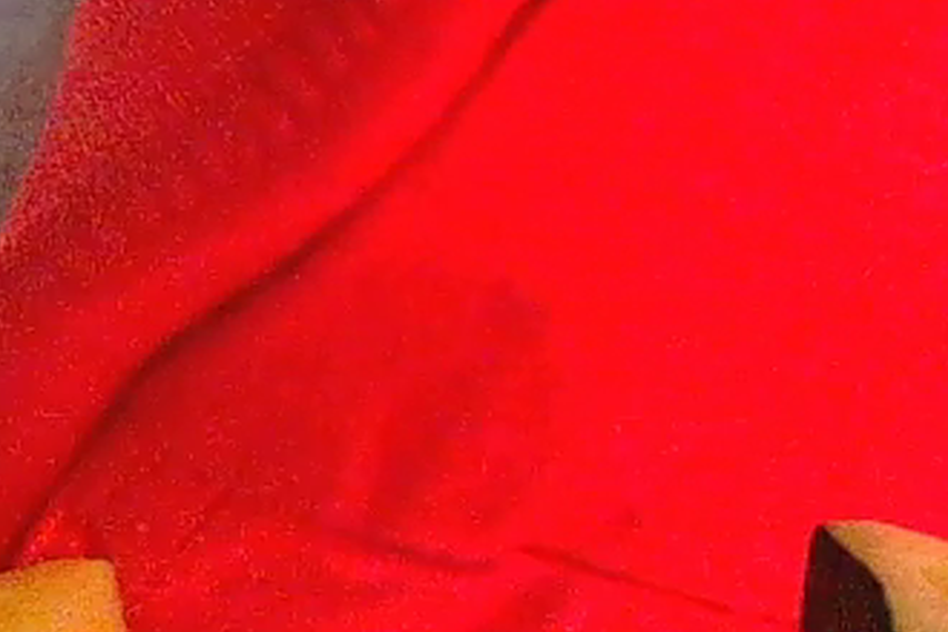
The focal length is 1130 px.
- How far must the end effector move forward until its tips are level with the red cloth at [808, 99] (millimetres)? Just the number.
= 38
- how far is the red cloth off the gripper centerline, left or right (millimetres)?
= right 35
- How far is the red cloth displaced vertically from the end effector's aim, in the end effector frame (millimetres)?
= up 28
